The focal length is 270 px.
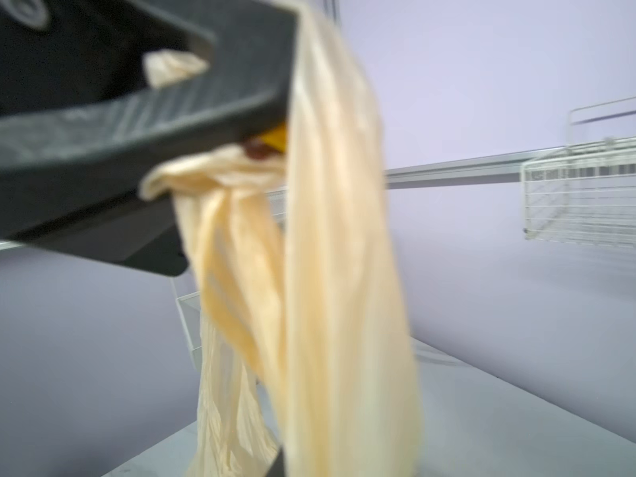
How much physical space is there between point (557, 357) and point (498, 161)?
32.4cm

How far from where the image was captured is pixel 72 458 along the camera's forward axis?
514 millimetres

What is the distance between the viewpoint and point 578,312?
39.4 cm

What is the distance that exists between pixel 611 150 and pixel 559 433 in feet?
1.274

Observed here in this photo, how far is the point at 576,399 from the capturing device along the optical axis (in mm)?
419

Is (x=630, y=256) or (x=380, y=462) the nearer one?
(x=380, y=462)

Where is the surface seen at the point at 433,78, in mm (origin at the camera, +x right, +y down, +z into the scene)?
(225, -291, 496)

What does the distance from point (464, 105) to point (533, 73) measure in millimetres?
106

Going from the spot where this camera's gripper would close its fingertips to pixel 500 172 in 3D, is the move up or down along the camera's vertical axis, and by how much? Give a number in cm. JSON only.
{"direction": "up", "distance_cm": 15.0}

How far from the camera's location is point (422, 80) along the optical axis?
51.7 centimetres

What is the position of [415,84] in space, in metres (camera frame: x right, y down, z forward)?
(0.203, -0.298, 0.532)

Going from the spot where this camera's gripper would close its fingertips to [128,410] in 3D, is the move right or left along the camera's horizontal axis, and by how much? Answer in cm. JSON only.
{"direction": "left", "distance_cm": 36.7}

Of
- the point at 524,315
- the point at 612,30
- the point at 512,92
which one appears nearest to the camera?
the point at 612,30

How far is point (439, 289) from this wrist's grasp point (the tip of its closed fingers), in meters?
0.582

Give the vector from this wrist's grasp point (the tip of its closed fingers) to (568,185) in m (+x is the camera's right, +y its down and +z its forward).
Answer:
(0.351, -0.119, 0.259)

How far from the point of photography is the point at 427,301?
0.640 meters

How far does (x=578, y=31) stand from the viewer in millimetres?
320

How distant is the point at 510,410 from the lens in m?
0.437

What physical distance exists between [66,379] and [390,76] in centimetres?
82.6

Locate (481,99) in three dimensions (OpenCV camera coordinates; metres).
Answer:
(0.281, -0.223, 0.434)

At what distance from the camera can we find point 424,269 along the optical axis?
626 millimetres

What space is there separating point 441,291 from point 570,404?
0.265 metres

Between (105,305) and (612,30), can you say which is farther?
(105,305)

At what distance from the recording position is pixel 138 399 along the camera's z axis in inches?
21.89

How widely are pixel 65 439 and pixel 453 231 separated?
31.43 inches

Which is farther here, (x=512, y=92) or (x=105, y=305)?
(x=105, y=305)

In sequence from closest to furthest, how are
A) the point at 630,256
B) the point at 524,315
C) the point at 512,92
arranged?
1. the point at 630,256
2. the point at 512,92
3. the point at 524,315
